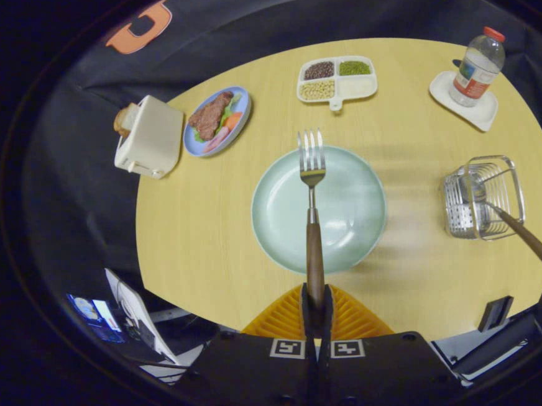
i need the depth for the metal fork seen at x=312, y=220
0.143 m.

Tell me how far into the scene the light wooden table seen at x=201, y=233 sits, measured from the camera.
0.390 m.

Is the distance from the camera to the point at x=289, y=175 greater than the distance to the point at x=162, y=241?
Nope.

